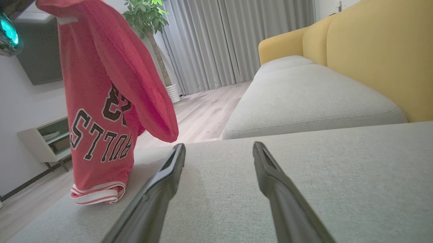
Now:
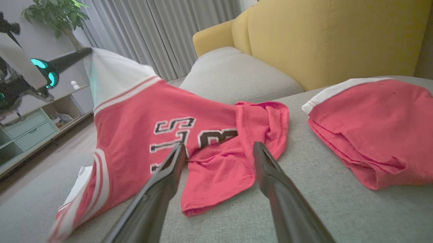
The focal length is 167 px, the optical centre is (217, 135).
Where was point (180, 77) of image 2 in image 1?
[239, 82]
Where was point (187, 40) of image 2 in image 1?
[252, 47]
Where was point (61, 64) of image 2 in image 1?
moved
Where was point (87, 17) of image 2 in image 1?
[166, 23]
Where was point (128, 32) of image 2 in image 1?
[198, 37]
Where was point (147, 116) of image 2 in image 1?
moved
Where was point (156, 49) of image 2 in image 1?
[220, 54]
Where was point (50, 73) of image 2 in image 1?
moved
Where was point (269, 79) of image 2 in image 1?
[361, 98]
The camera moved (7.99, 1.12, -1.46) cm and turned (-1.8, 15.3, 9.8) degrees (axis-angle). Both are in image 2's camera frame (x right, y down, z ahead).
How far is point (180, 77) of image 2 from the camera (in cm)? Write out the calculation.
Same point in image 1: (239, 82)
Lens distortion: small
Corrected for the turn = (239, 82) rotated by (1.8, -15.3, -9.8) degrees = (184, 77)
Disparity in x = 184 - 180 = 4 px, too small to triangulate
Estimated depth ~ 354.2 cm
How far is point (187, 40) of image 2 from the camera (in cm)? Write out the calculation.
Same point in image 1: (252, 47)
Lens distortion: small
Corrected for the turn = (252, 47) rotated by (1.8, -15.3, -9.8) degrees = (191, 40)
Disparity in x = 191 - 187 = 4 px, too small to triangulate
Estimated depth ~ 319.9 cm
